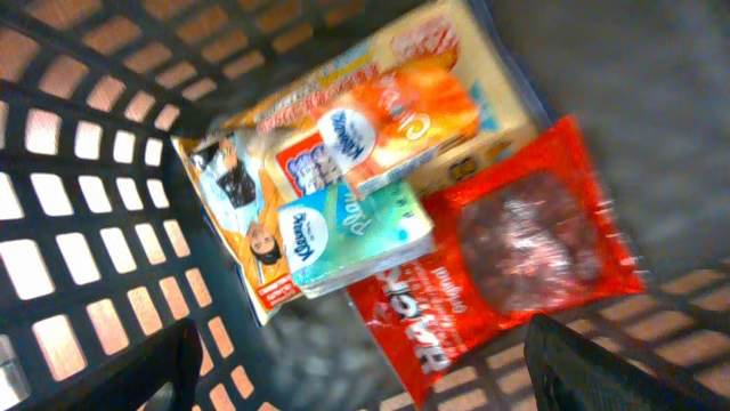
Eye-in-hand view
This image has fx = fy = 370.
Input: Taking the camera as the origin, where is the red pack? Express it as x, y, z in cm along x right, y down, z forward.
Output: (9.6, 2.9, 21.3)
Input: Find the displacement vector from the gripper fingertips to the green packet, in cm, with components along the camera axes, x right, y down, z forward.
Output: (-0.6, -1.8, 9.5)
